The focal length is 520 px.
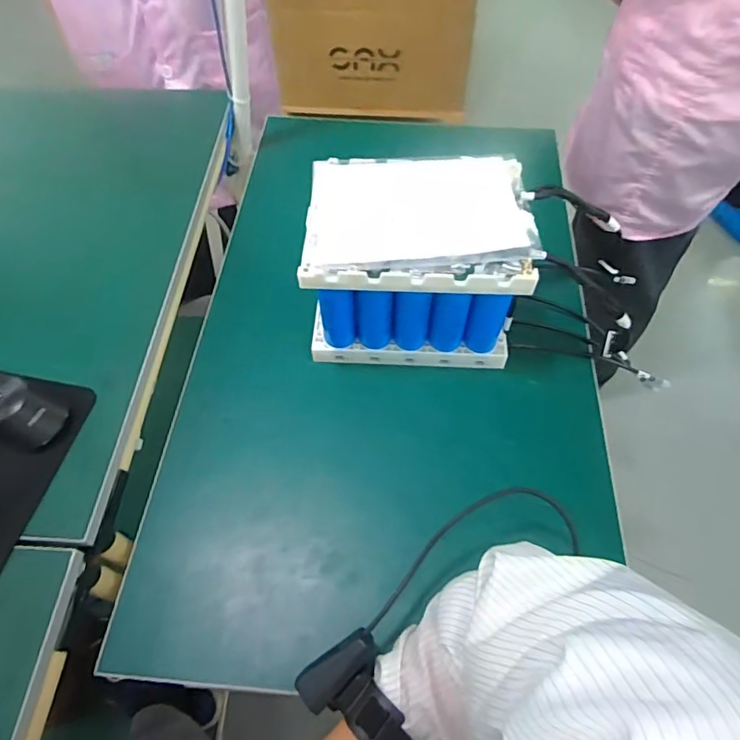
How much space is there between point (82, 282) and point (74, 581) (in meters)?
0.391

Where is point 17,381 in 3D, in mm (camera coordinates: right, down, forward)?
(-355, 12, 524)

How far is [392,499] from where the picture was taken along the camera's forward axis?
22.35 inches

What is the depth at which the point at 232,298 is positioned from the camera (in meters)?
0.710

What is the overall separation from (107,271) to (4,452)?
0.291 metres

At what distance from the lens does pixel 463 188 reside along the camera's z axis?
565mm

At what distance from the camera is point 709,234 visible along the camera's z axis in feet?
5.388

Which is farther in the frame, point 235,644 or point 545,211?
point 545,211

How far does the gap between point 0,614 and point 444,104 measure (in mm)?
1806

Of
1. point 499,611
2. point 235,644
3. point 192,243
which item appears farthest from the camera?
point 192,243

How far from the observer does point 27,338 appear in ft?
2.139

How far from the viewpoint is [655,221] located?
84.3cm

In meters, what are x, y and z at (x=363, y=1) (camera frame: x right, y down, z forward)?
(-0.021, -1.101, 1.557)

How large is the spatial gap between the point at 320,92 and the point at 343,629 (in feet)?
5.768

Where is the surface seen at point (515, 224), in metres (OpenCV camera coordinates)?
(0.149, -0.149, 0.531)

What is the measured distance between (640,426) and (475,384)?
144.7 centimetres

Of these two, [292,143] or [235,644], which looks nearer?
[235,644]

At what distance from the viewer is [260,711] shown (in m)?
0.861

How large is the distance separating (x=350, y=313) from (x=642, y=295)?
694 millimetres

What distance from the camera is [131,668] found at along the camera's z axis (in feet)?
1.551

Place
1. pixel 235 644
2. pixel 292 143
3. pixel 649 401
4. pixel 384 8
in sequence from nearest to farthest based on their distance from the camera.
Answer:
1. pixel 235 644
2. pixel 292 143
3. pixel 384 8
4. pixel 649 401

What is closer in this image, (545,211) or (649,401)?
(545,211)

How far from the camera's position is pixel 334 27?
1.621 m
